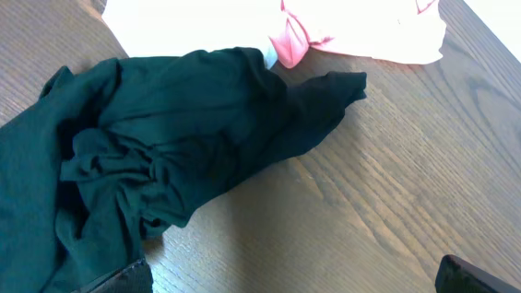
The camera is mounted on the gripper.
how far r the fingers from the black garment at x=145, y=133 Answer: 15.0 cm
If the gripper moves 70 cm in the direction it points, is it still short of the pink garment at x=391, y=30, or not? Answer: nope
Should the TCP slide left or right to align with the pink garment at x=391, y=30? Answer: right
